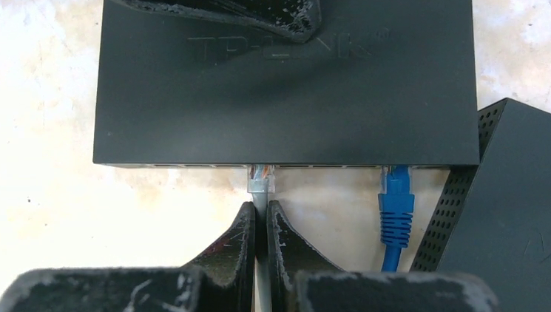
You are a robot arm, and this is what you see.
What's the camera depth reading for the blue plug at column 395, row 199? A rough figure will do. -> Approximately 13 cm
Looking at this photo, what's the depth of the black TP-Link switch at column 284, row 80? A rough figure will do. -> Approximately 13 cm
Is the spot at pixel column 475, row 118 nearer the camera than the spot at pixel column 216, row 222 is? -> Yes
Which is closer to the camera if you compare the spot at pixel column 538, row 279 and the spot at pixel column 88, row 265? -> The spot at pixel column 538, row 279
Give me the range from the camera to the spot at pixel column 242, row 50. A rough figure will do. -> Approximately 14 cm
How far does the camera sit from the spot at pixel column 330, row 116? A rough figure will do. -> Approximately 13 cm
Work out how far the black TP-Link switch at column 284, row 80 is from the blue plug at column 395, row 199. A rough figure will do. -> Approximately 7 cm
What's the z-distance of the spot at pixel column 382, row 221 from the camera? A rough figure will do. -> Approximately 14 cm
